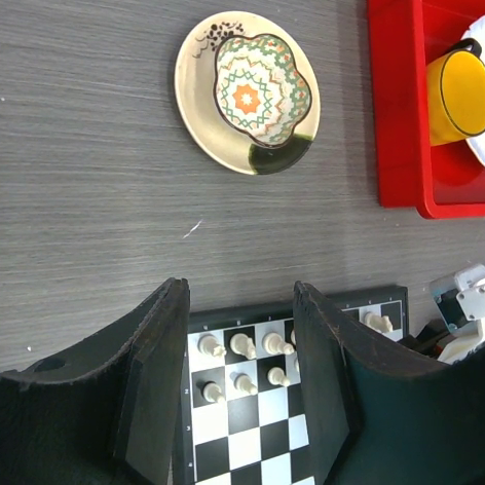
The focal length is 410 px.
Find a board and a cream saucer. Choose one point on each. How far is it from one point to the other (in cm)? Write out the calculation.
Board: at (249, 439), depth ~ 36.6 cm
Cream saucer: at (230, 146), depth ~ 37.3 cm
Difference across the image ~ 26.8 cm
Depth difference = 37.3 - 36.6 = 0.7 cm
Straight-line distance = sqrt(difference across the image**2 + depth difference**2) = sqrt(26.8**2 + 0.7**2) = 26.8 cm
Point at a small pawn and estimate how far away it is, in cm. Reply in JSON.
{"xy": [275, 345], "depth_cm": 37.4}
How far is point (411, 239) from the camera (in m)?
0.491
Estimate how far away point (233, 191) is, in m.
0.381
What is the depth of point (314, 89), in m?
0.404
